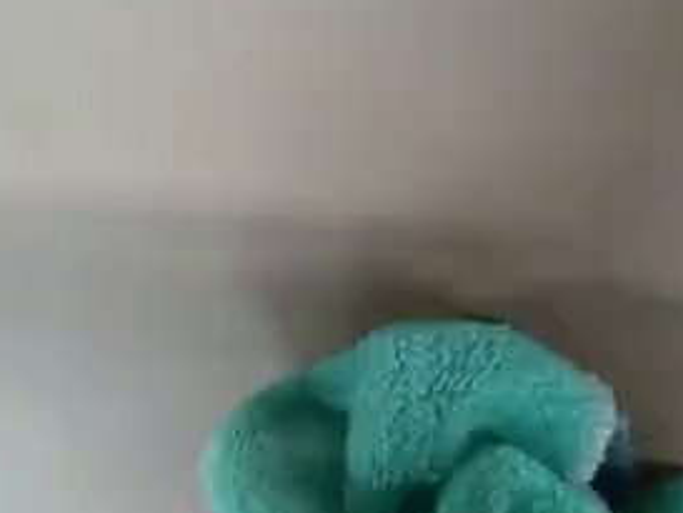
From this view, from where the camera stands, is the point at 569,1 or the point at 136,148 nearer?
the point at 569,1

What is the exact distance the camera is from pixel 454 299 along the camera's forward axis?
17.2 centimetres

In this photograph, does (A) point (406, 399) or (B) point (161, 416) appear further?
(B) point (161, 416)

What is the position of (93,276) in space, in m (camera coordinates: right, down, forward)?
(-0.047, 0.004, 0.193)

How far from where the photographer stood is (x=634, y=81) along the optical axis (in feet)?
0.456

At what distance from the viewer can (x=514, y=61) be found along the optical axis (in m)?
0.143

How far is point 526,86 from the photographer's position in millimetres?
145

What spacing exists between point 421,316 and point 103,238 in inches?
2.40

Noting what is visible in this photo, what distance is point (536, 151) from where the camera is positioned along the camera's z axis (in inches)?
5.92

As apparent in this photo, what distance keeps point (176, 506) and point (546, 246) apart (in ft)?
0.379

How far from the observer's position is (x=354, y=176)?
0.163 meters

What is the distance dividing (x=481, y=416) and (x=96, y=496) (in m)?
0.128

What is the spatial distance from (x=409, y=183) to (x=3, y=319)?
9.6 cm

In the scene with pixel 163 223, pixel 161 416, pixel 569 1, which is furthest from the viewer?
pixel 161 416

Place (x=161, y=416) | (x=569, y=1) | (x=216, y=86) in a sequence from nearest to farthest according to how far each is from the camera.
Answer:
1. (x=569, y=1)
2. (x=216, y=86)
3. (x=161, y=416)

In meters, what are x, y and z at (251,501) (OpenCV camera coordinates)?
(-0.012, 0.033, 0.133)

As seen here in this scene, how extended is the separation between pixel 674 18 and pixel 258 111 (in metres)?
0.067

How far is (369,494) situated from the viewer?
134 millimetres

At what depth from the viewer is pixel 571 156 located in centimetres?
14.9

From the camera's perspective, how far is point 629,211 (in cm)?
15.2

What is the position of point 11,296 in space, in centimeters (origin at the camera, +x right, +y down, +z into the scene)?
(-6.5, 0.8, 20.3)

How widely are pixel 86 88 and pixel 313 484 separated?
0.078 meters
